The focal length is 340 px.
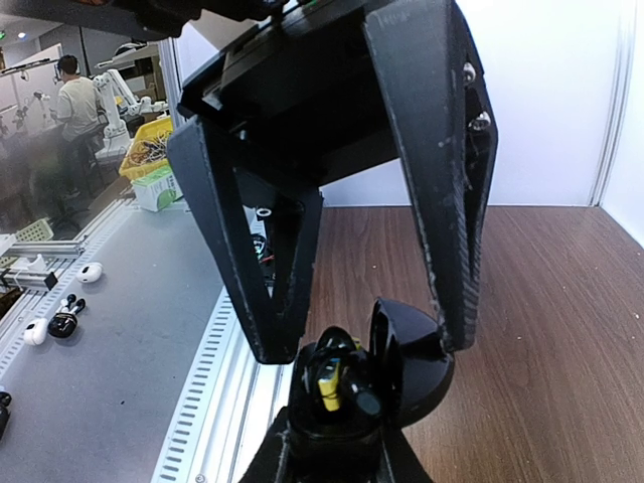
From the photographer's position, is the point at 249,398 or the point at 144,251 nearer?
the point at 249,398

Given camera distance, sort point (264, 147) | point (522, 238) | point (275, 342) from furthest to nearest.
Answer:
point (522, 238)
point (264, 147)
point (275, 342)

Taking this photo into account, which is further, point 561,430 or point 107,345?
point 107,345

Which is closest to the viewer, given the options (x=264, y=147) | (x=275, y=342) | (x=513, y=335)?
(x=275, y=342)

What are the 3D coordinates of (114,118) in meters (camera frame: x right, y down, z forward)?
(-0.813, -0.462, 1.074)

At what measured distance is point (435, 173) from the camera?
0.060 m

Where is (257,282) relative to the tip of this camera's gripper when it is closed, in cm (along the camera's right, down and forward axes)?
(-2.1, -4.2, 0.2)

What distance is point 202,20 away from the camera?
89 mm

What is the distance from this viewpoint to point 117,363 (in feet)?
1.242

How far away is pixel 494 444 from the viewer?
273mm

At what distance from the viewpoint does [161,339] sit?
0.418 m

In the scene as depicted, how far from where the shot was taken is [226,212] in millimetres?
91

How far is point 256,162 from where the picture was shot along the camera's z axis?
0.110 metres

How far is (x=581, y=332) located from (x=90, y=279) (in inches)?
31.36

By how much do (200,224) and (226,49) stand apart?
0.192 ft

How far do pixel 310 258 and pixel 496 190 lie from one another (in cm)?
72.4

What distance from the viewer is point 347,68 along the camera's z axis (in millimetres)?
86

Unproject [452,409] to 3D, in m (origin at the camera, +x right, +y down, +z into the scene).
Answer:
(0.134, 0.181, 0.317)

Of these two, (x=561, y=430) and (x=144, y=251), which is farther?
(x=144, y=251)

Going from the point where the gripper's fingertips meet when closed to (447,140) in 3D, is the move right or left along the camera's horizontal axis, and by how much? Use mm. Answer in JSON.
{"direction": "right", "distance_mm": 20}

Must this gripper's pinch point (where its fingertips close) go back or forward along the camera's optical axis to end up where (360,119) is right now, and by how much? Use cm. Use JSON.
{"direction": "forward", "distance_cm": 2.1}

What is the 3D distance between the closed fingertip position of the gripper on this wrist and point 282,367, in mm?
309

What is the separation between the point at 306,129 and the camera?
116mm

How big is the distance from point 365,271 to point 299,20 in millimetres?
465

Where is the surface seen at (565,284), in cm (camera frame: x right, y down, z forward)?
(38.5, 7.3, 45.6)
